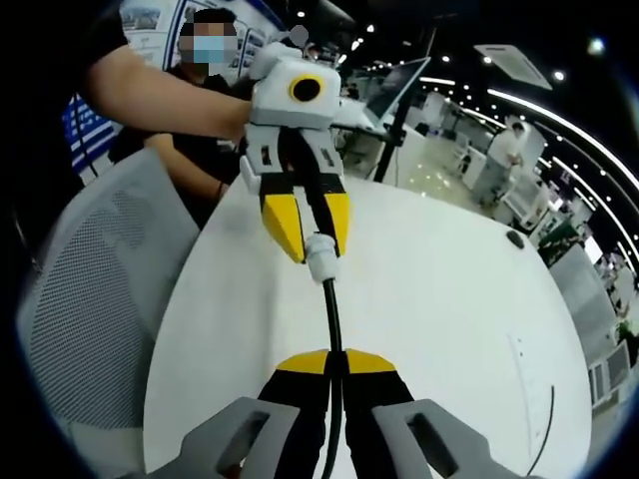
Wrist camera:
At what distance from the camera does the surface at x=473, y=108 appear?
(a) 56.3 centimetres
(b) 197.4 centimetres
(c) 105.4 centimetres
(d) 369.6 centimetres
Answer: d
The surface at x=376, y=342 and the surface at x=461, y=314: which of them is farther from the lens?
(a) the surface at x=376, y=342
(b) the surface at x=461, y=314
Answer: b
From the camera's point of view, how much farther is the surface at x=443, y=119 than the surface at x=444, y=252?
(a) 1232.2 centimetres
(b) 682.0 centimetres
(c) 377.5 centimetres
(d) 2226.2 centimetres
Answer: c
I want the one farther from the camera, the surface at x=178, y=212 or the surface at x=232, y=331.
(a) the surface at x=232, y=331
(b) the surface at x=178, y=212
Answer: b
